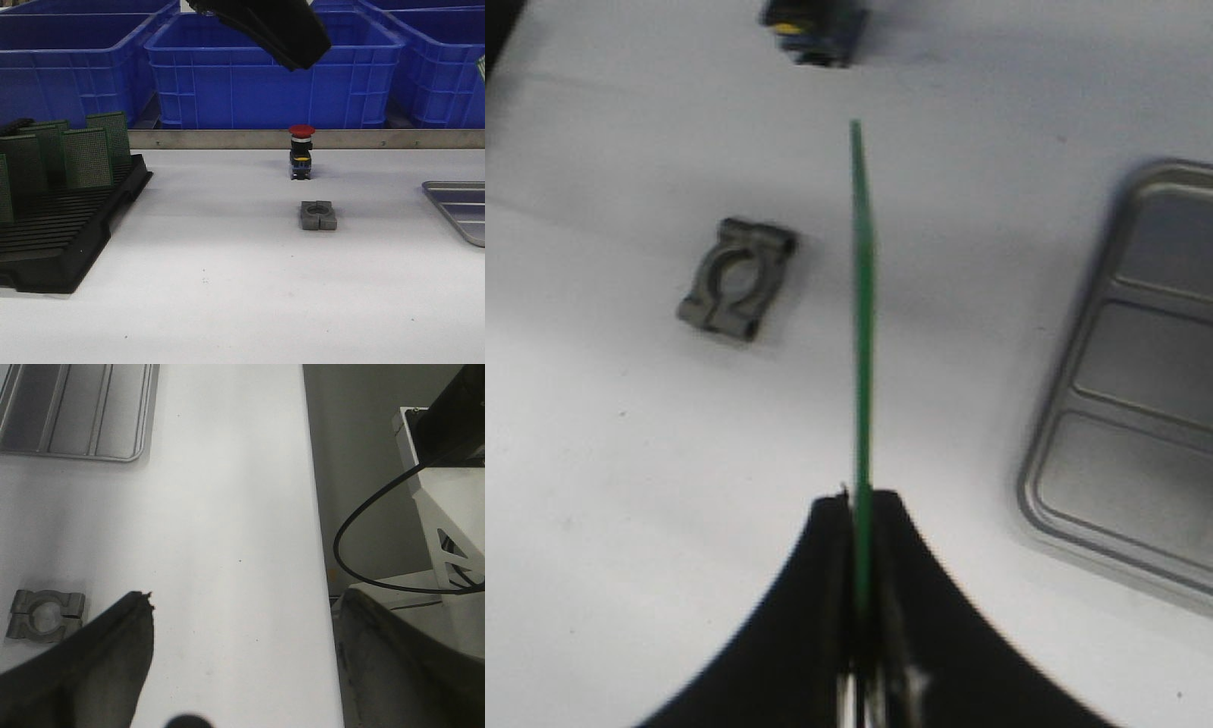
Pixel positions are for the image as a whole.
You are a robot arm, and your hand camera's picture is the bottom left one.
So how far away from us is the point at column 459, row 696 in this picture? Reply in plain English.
Close to 6.3 centimeters.
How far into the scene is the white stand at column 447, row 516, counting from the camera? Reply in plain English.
I'd say 38.6 centimeters.
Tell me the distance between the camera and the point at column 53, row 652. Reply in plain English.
7.7 centimeters from the camera.
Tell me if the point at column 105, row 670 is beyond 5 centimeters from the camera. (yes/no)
Yes
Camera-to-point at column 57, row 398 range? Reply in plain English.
The camera is 38.6 centimeters from the point at column 57, row 398.
